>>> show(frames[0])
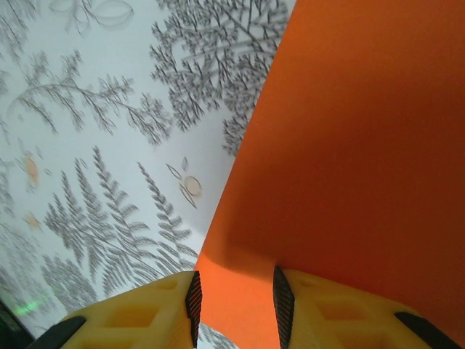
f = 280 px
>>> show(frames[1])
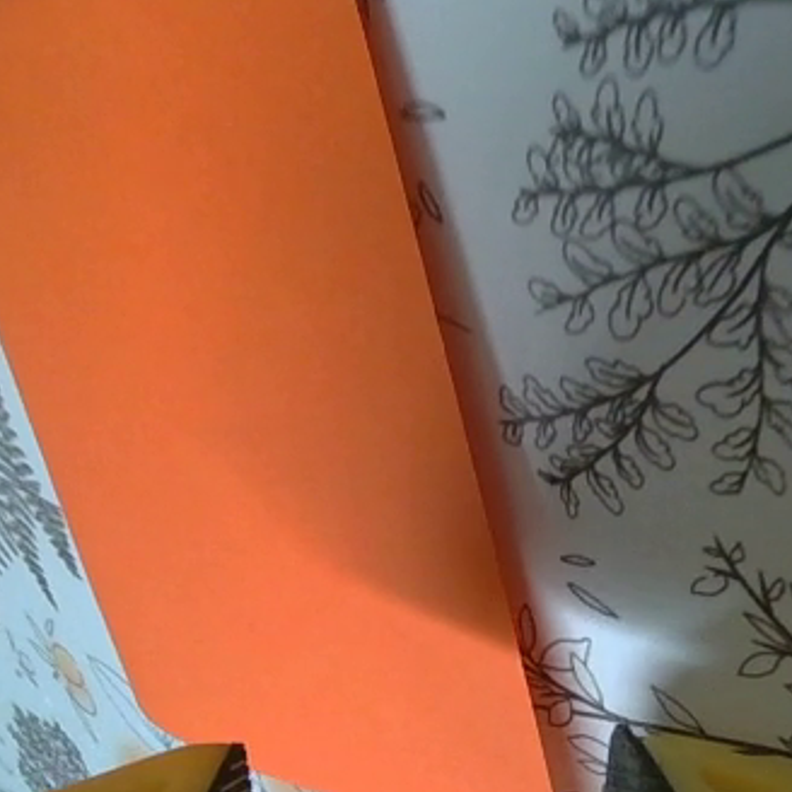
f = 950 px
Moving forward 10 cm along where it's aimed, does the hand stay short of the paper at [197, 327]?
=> No.
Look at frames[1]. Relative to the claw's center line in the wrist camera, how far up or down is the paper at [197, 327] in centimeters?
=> 3.3 cm up.
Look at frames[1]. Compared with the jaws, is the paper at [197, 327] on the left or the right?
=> Left.
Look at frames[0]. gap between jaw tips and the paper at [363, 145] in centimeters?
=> 5.8 cm.
